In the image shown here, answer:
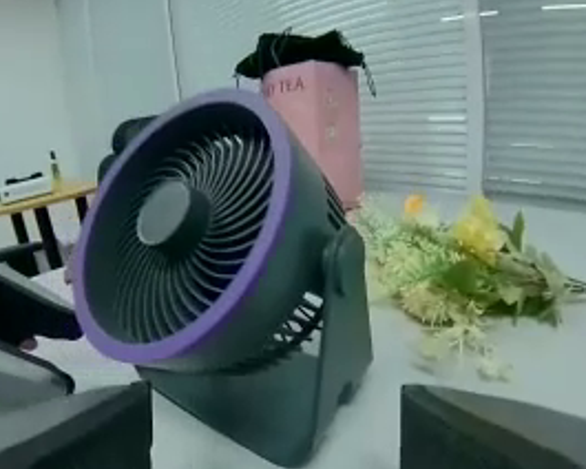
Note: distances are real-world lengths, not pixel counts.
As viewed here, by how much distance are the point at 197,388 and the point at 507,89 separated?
0.690 metres

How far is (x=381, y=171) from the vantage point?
2.554 feet

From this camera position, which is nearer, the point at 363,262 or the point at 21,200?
the point at 363,262

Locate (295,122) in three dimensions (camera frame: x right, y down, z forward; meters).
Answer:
(0.006, -0.205, 0.593)

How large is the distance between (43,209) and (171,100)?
0.889 meters

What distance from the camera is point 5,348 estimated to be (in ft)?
0.463

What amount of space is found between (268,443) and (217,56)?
1166 millimetres

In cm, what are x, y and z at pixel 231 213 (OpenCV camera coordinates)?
(-3.0, -1.0, 15.7)

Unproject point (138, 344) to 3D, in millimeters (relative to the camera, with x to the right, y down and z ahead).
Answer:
(-66, 48, 131)

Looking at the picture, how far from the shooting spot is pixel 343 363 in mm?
170

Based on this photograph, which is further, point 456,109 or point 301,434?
point 456,109

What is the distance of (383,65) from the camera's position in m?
0.687

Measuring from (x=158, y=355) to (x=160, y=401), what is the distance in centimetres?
11.6

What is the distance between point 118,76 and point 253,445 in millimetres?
2045

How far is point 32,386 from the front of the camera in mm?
141

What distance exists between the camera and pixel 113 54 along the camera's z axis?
5.310 feet

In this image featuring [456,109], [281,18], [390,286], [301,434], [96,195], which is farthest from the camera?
[281,18]

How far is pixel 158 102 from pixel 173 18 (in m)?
0.396

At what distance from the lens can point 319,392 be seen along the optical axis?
15.1 cm

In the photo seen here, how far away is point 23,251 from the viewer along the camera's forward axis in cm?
85.8

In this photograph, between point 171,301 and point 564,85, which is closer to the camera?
point 171,301

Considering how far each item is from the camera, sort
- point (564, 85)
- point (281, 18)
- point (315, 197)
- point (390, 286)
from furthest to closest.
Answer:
point (281, 18) > point (564, 85) > point (390, 286) > point (315, 197)

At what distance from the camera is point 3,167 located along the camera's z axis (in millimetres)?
2387
